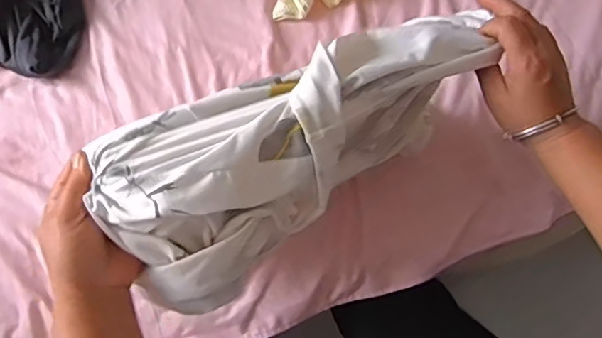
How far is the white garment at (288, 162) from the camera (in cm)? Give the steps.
Edge pixels: (91, 218), (501, 48)
True size ≈ 38.1 cm
Apparent size = √((501 − 91)² + (218 − 48)²) = 444 px
Focal length ≈ 560 px
Distance from the camera = focal length × true size / apparent size = 560 × 38.1 / 444 = 48.1 cm
